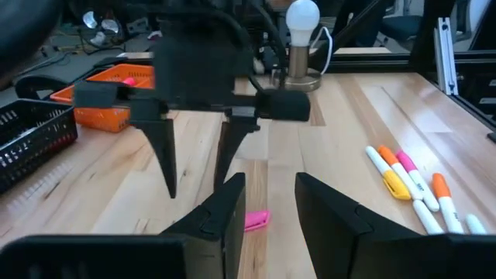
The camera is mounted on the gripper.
**Fingertips to the black bin at [39, 131]: how far? I need it in millimeters. No need to be exact.**
341

**need to line the fingers up with the pink-capped marker at [431, 202], which way, left or right?**
right

**Along the gripper's pointing direction, would the orange bin at [107, 119] lie beyond a 110 mm advance?**
Yes.

**The orange bin at [107, 119] — left of the gripper or not?**
Yes.

**What's the remaining forward stroke to the pink-capped marker at [431, 202]? I need it in millimeters. No need to be exact.**
116

